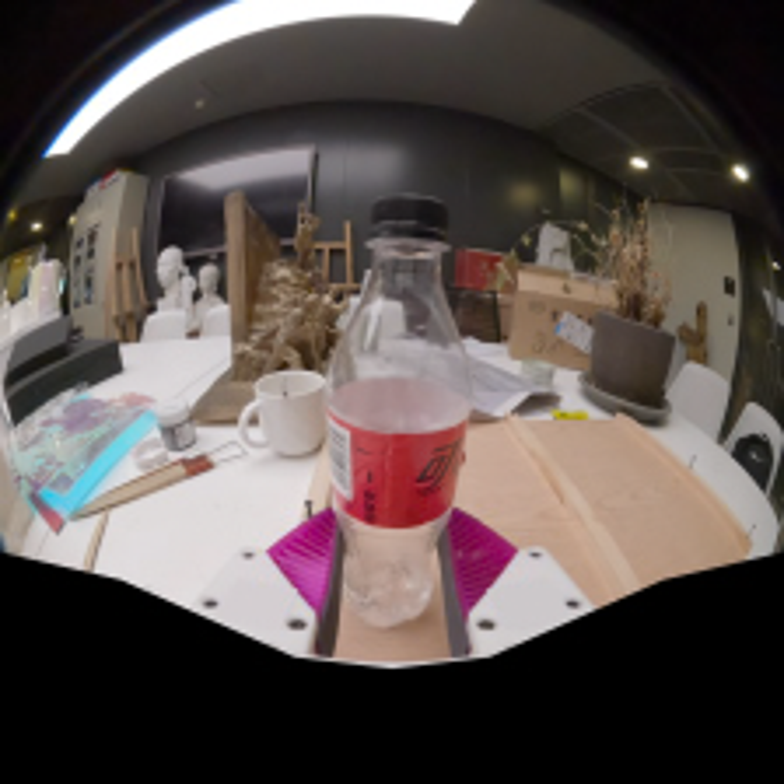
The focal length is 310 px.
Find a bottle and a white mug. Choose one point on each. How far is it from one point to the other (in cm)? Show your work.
Bottle: pixel (397, 379), depth ≈ 8.8 cm
White mug: pixel (288, 407), depth ≈ 32.6 cm
Gap in the image plane ≈ 12.0 cm
Depth gap = 32.6 - 8.8 = 23.8 cm
Straight-line distance = √(gap in the image plane² + depth gap²) = √(12.0² + 23.8²) = 26.7 cm
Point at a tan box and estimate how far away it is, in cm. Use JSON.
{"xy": [544, 295], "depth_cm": 77.9}
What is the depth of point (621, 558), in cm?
18.1
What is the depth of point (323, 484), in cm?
29.2
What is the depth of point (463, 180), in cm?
210.7
